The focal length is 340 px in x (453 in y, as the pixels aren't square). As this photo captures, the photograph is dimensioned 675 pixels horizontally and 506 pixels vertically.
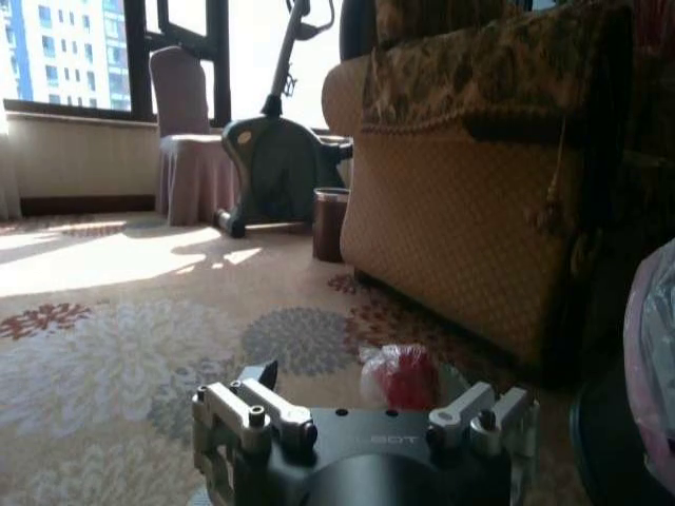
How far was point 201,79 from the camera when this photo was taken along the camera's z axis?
103.56 inches

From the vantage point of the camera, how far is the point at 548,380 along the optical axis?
0.867 metres

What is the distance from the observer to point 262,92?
3.085 metres

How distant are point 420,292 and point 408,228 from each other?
0.170 m

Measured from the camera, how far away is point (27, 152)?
215.1 centimetres

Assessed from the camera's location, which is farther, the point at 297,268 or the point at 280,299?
the point at 297,268

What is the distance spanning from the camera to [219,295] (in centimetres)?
125.9

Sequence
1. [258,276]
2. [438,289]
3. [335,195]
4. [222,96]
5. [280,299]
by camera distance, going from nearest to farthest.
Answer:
1. [438,289]
2. [280,299]
3. [258,276]
4. [335,195]
5. [222,96]

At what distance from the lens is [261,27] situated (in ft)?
9.867

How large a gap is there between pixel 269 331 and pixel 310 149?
1.489 metres

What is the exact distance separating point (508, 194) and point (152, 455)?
3.008 ft

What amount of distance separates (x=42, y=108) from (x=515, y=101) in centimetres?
279.6

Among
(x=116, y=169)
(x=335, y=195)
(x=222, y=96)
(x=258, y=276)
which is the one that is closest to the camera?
(x=258, y=276)

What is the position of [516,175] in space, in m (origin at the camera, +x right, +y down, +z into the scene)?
(0.447, -0.158, 0.878)

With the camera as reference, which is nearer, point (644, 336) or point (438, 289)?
point (644, 336)

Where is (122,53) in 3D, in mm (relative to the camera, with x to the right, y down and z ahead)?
(-1589, -1110, 2468)

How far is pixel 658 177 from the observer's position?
939 millimetres

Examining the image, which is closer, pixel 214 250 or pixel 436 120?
pixel 436 120

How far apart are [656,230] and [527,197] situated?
49.0 centimetres

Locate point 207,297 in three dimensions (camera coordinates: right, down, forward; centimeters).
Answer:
(-48.9, 10.9, 124.0)

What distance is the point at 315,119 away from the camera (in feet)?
10.968

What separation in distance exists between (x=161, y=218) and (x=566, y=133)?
2327 mm

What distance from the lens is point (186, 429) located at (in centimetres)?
67.8
